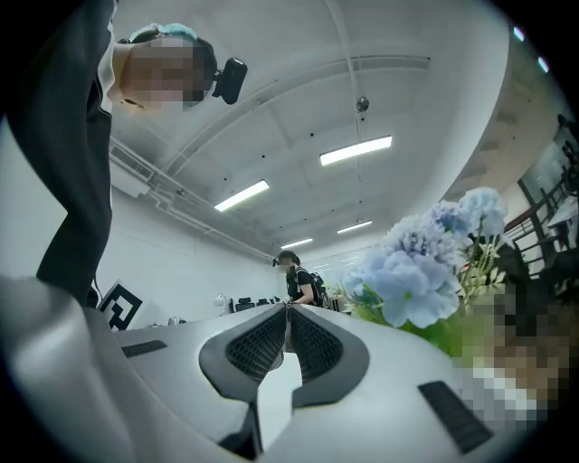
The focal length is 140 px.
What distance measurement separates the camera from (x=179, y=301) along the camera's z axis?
2.426 metres

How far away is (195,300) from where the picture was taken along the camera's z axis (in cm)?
279.1

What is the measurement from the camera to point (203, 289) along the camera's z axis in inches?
120.95

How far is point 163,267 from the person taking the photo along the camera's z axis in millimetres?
2338

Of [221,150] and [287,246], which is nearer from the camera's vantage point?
[221,150]

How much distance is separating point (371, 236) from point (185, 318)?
6.709 metres

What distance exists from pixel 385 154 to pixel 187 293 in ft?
19.459

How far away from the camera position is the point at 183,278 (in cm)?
270.0

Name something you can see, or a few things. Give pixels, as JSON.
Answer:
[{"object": "person", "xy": [303, 282]}]

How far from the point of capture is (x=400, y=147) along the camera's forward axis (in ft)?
8.107

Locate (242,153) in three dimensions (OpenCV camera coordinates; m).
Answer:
(-0.960, -1.709, 2.480)

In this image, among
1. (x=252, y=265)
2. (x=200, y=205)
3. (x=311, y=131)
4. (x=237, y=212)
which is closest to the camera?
(x=311, y=131)

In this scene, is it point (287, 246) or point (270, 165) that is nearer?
point (270, 165)

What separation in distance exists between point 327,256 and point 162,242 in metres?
5.587

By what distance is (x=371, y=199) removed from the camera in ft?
14.709

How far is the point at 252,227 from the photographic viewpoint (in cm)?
530.5

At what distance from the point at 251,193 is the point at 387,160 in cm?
357.5

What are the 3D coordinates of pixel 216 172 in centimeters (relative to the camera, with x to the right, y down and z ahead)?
(-164.9, -146.8, 275.4)
